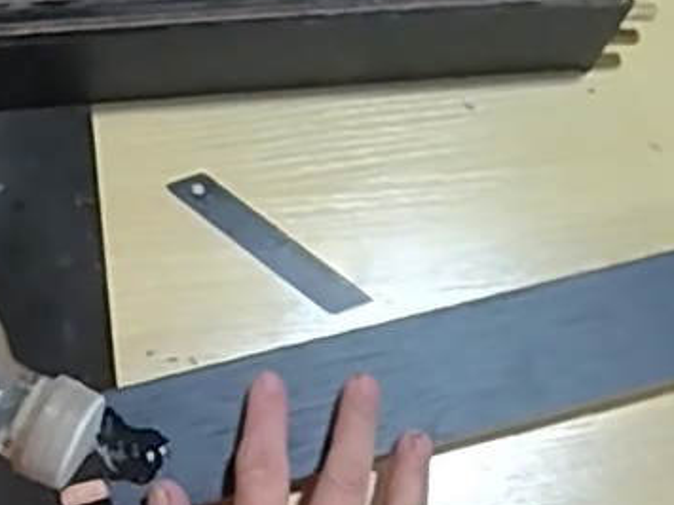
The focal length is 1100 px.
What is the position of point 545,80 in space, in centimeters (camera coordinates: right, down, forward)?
(9.9, -8.2, 54.4)

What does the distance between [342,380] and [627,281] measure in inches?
5.27

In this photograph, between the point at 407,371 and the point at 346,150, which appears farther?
the point at 346,150

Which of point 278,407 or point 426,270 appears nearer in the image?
point 278,407

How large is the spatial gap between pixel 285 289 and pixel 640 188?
17.7 cm

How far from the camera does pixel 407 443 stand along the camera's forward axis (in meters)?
0.440

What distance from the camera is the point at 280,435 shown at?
426 millimetres

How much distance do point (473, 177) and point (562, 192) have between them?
42 mm

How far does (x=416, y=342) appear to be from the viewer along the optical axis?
46.5cm

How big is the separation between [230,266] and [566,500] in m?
0.173

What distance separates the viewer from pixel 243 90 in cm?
51.9

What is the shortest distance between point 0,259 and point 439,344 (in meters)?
1.013

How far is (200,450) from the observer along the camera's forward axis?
43.5 cm

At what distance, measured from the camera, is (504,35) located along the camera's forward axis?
510 mm

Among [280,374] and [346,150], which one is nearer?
[280,374]

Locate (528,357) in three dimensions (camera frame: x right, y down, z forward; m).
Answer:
(0.079, 0.044, 0.470)

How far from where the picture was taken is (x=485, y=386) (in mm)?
464

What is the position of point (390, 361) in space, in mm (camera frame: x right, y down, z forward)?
(21, 46, 461)

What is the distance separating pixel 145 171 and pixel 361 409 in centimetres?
15.1

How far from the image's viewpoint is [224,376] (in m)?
0.448

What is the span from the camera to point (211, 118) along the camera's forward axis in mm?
512
